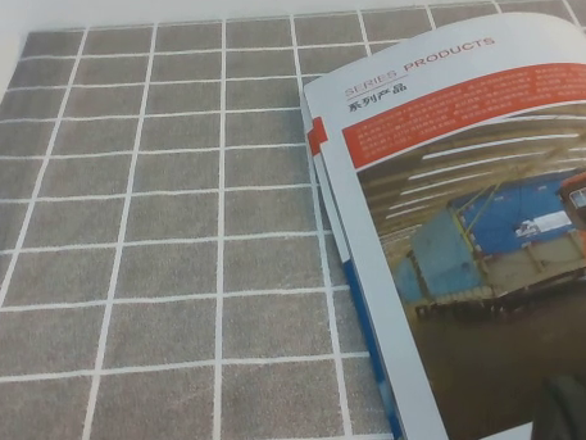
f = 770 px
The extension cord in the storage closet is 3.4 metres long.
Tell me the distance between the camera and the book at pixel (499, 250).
30.7 cm.
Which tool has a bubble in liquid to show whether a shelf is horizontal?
A spirit level
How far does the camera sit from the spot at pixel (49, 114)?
45.9 cm.
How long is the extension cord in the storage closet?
The extension cord is 3.4 metres long.
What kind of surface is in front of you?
Grey tiles with white lines
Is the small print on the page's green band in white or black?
The band is red rather than green, and its small print is white.
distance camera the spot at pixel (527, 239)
30.7 cm.
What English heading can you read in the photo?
"SERIES PRODUCTS"
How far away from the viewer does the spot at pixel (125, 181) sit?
40.4 cm.
